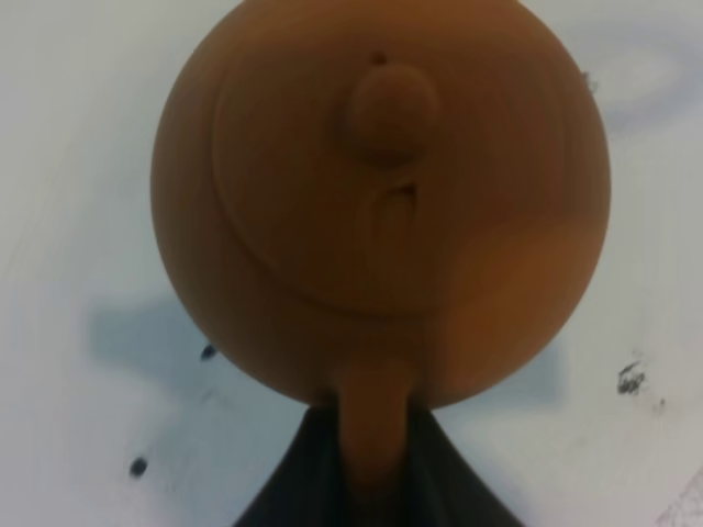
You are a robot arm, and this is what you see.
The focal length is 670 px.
> The spot at pixel column 683, row 350 and the spot at pixel column 22, row 239: which of them is farther from the lens?
The spot at pixel column 22, row 239
> Work out how far the spot at pixel column 173, row 328 is from the camera's viewpoint.
29.3 centimetres
> I want to know how far the spot at pixel column 44, row 155 is from the camera.
31.7 centimetres
> Can you measure the spot at pixel column 683, row 350 to the spot at pixel column 173, row 328?
20.2 centimetres
> From this vantage point, how far off is the spot at pixel column 143, row 440?
29.5 centimetres
> depth from camera for the spot at pixel column 539, row 379
24.7 centimetres
